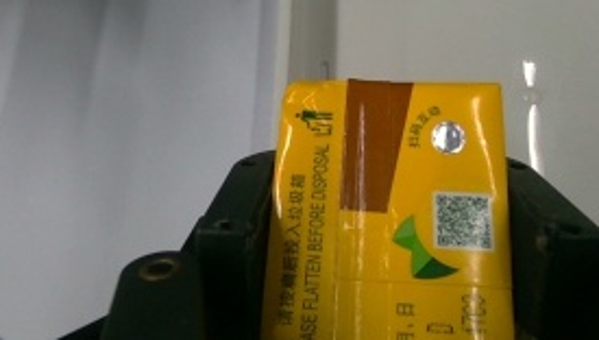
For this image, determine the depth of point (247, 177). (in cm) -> Around 9.1cm
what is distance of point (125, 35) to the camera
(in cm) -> Around 22.9cm
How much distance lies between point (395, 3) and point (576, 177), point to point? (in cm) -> Around 11.0cm
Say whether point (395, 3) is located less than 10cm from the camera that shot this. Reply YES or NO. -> NO
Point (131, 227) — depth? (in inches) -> Around 8.0in
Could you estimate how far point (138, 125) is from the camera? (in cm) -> Around 21.5cm
